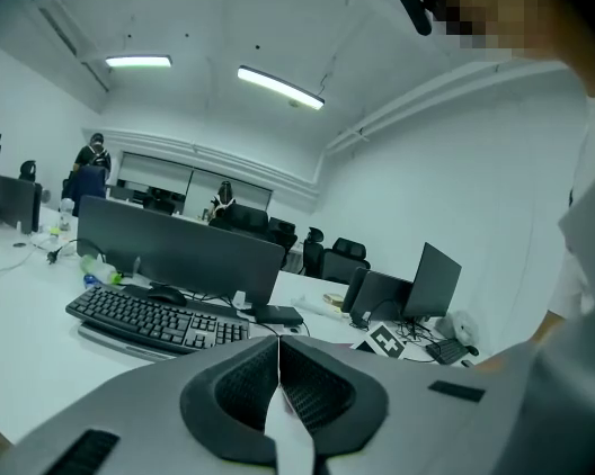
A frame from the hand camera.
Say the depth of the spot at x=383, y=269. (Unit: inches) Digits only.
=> 72.8
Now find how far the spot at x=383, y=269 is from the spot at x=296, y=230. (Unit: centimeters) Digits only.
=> 230.8
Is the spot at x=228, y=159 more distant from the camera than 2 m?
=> Yes.
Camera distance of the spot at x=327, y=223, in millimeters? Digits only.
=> 3244
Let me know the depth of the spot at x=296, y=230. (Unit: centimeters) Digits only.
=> 386.2
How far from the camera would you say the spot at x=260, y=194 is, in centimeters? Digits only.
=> 364.3
